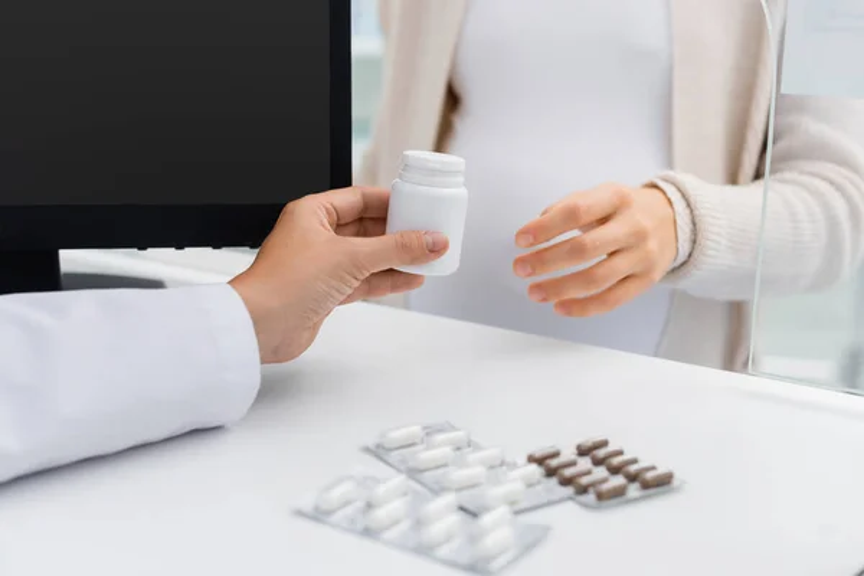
Can you estimate how long the white pill bottle seen at (431,205) is?
Answer:
79 millimeters.
Width of the white pill bottle seen at (431,205) please.
Answer:
49 millimeters.
Compute the real length of the plastic blister pack seen at (465,468).
Answer:
111 millimeters.
The white bottle cap seen at (432,169) length?
Answer:
39 millimeters.
